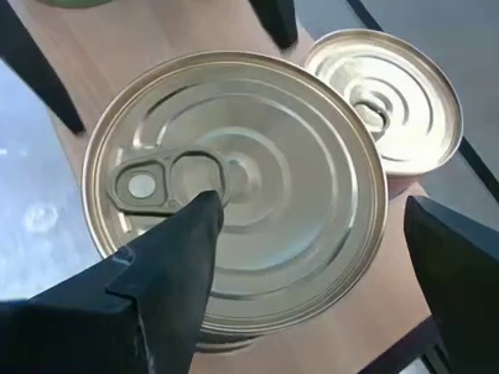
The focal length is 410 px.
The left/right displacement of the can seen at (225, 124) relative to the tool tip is 2.8 cm left.
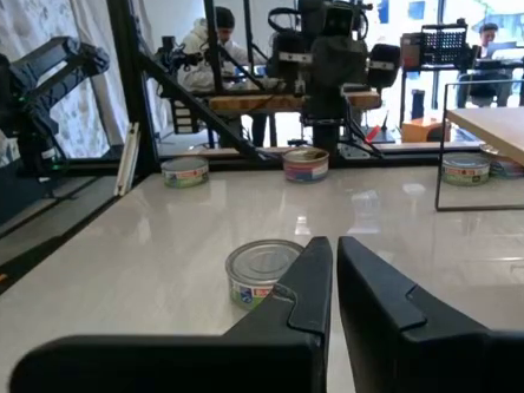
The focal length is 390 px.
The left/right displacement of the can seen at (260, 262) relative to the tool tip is 5.6 cm left.
